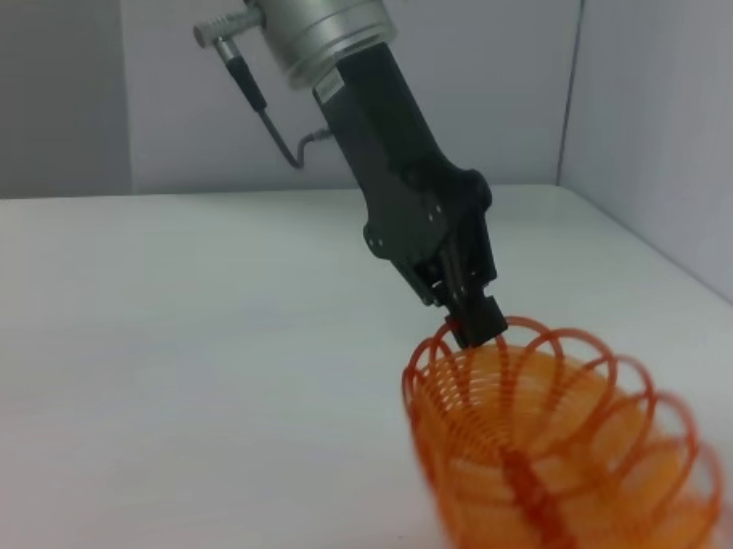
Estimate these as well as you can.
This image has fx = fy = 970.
Between pixel [24, 370] and pixel [79, 276], the one that comes first in depth is pixel [24, 370].
Measured in 3D, the distance from pixel [79, 276] to pixel [246, 138] is 221 mm.
Pixel [542, 297] has a depth from the camera of 677 mm.
Measured in 3D, the distance from pixel [542, 297] to pixel [24, 370] is 339 mm.
